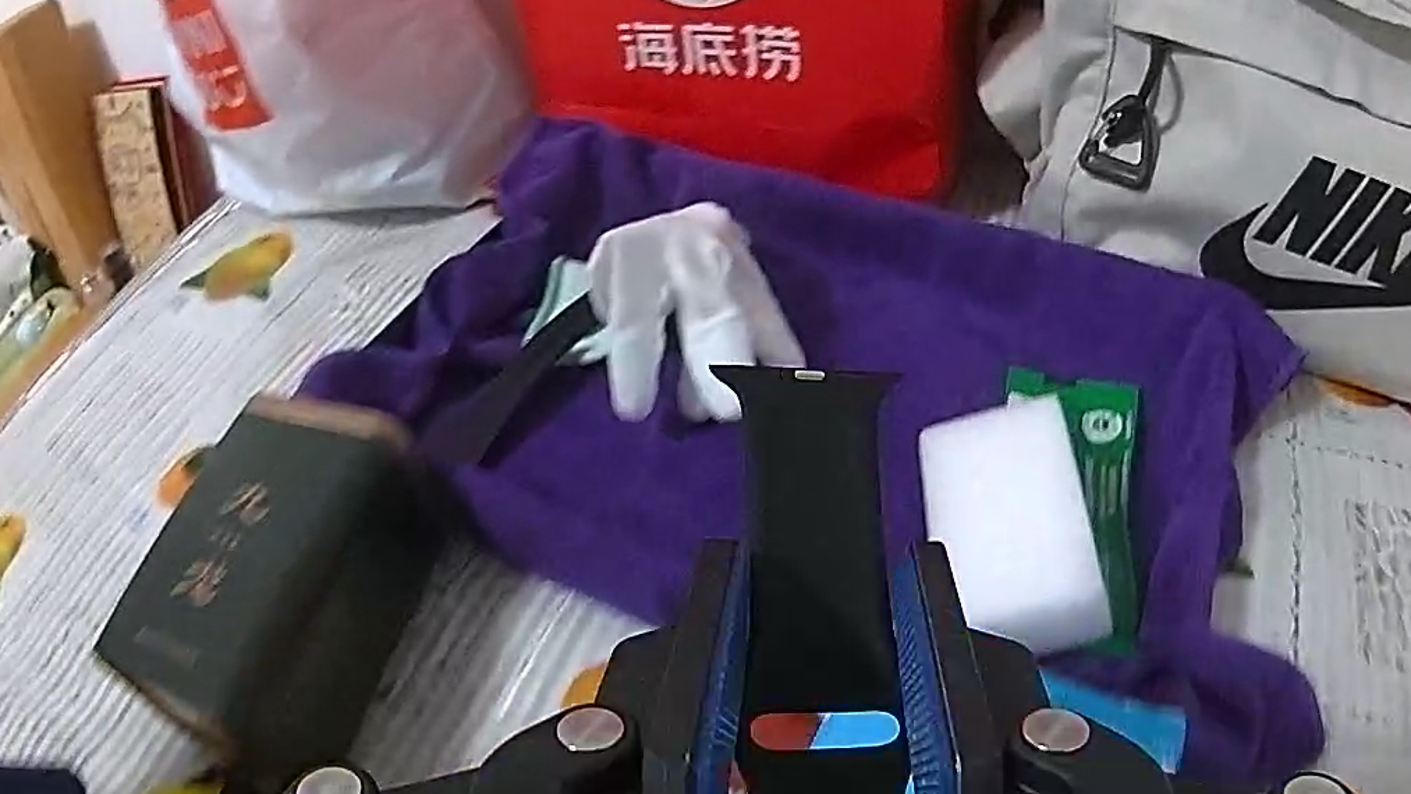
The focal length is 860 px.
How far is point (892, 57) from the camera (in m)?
0.375
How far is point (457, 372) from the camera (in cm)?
34.4
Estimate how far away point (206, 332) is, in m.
0.394
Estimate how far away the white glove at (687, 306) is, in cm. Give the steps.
True size ≈ 7.8 cm
Edge pixels: (661, 215), (719, 419)
Apparent size = √((719 − 661)² + (419 − 215)²) = 212 px
Depth = focal length × true size / apparent size = 860 × 7.8 / 212 = 31.6 cm
